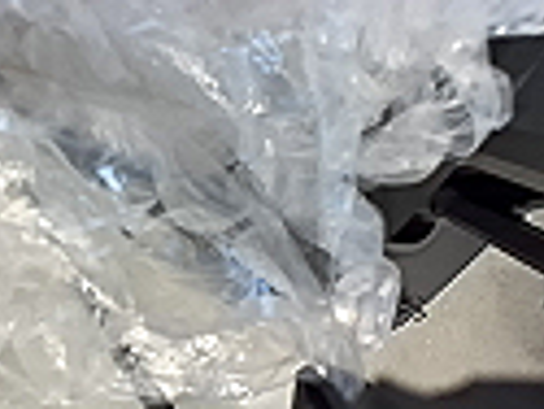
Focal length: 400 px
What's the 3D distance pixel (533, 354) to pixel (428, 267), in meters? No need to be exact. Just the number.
0.99
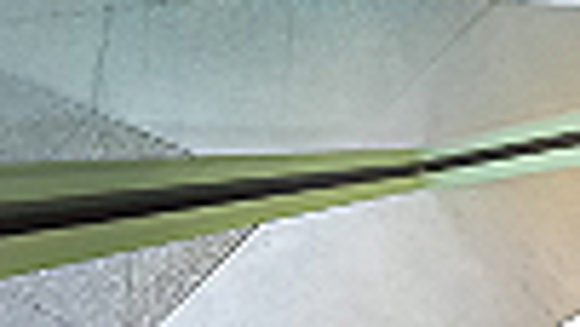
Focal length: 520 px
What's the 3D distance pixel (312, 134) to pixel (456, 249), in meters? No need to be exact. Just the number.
0.41
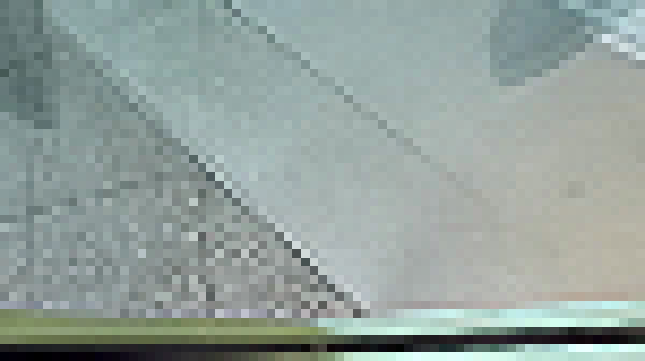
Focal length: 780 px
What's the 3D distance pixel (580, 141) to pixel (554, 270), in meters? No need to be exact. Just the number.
0.20
